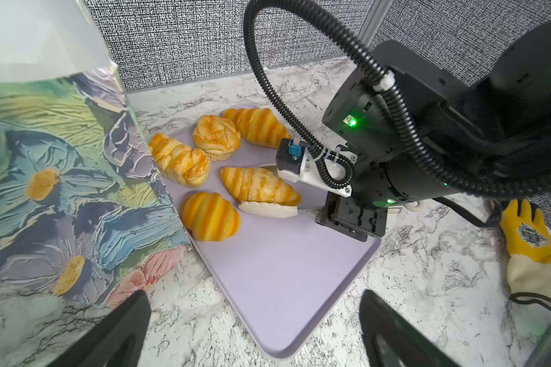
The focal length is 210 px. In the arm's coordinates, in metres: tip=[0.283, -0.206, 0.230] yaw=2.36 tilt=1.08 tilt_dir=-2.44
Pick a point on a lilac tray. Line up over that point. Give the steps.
Lilac tray: at (285, 275)
Where the gripper would land: (223, 327)
Offset right in the picture ≈ 0.086 m
Offset up in the picture ≈ 0.061 m
Picture right, in the arm's axes = (cos(yaw), sin(yaw)) = (cos(2.36), sin(2.36)) = (-0.710, 0.704)
Picture up, in the arm's axes = (-sin(yaw), cos(yaw)) = (-0.704, -0.710)
Move = offset right · picture right + offset up · picture up = 0.086 · (-0.710, 0.704) + 0.061 · (-0.704, -0.710) = (-0.104, 0.017) m
Goal = tip + move = (0.283, -0.206) + (-0.104, 0.017) = (0.179, -0.189) m
Distance to move = √((-0.104)² + 0.017²) = 0.105 m
Lined up before moving (within 0.02 m)? 0.105 ≥ 0.02, so no
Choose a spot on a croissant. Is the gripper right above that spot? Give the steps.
Croissant: at (255, 185)
Where the gripper would land: (223, 327)
Offset right in the picture ≈ 0.036 m
Offset up in the picture ≈ 0.174 m
Picture right, in the arm's axes = (cos(yaw), sin(yaw)) = (cos(2.36), sin(2.36)) = (-0.710, 0.704)
Picture up, in the arm's axes = (-sin(yaw), cos(yaw)) = (-0.704, -0.710)
Move = offset right · picture right + offset up · picture up = 0.036 · (-0.710, 0.704) + 0.174 · (-0.704, -0.710) = (-0.148, -0.098) m
Goal = tip + move = (0.283, -0.206) + (-0.148, -0.098) = (0.135, -0.304) m
Distance to move = √((-0.148)² + (-0.098)²) = 0.178 m
Lined up (within 0.02 m)? 0.178 ≥ 0.02, so no
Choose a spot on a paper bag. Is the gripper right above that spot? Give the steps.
Paper bag: at (45, 168)
Where the gripper would land: (223, 327)
Offset right in the picture ≈ -0.113 m
Offset up in the picture ≈ 0.061 m
Picture right, in the arm's axes = (cos(yaw), sin(yaw)) = (cos(2.36), sin(2.36)) = (-0.710, 0.704)
Picture up, in the arm's axes = (-sin(yaw), cos(yaw)) = (-0.704, -0.710)
Move = offset right · picture right + offset up · picture up = -0.113 · (-0.710, 0.704) + 0.061 · (-0.704, -0.710) = (0.037, -0.123) m
Goal = tip + move = (0.283, -0.206) + (0.037, -0.123) = (0.320, -0.329) m
Distance to move = √(0.037² + (-0.123)²) = 0.128 m
Lined up (within 0.02 m)? 0.128 ≥ 0.02, so no
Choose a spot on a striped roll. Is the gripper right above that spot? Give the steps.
Striped roll: at (210, 215)
Where the gripper would land: (223, 327)
Offset right in the picture ≈ -0.029 m
Offset up in the picture ≈ 0.122 m
Picture right, in the arm's axes = (cos(yaw), sin(yaw)) = (cos(2.36), sin(2.36)) = (-0.710, 0.704)
Picture up, in the arm's axes = (-sin(yaw), cos(yaw)) = (-0.704, -0.710)
Move = offset right · picture right + offset up · picture up = -0.029 · (-0.710, 0.704) + 0.122 · (-0.704, -0.710) = (-0.065, -0.107) m
Goal = tip + move = (0.283, -0.206) + (-0.065, -0.107) = (0.218, -0.313) m
Distance to move = √((-0.065)² + (-0.107)²) = 0.125 m
Lined up (within 0.02 m)? 0.125 ≥ 0.02, so no
